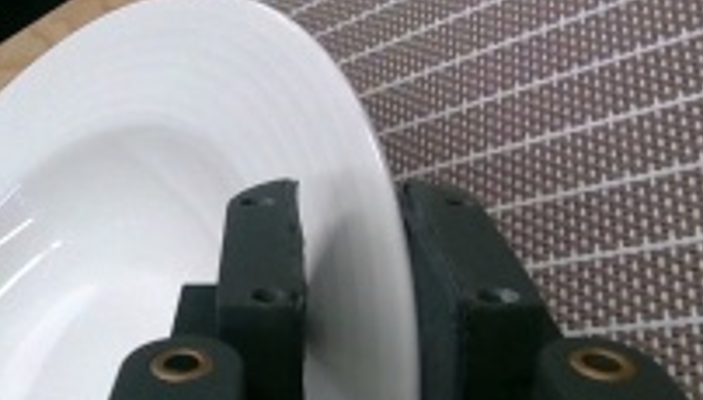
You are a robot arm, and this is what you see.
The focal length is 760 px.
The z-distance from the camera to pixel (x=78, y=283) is 20.1cm.
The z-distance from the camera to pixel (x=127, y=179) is 19.0cm.
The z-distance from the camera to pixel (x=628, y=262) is 12.6cm.
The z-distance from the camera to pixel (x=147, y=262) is 18.8cm.
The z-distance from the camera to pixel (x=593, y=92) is 14.4cm.
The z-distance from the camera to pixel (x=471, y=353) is 7.6cm.
